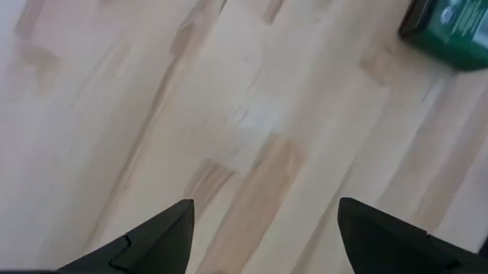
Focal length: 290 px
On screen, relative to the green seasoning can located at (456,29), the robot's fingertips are lower.
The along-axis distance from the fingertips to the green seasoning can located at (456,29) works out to 17 centimetres.
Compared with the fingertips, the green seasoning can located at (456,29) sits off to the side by 17 centimetres right.
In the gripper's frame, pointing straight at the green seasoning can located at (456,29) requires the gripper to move up.
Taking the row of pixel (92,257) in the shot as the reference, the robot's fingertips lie above it.
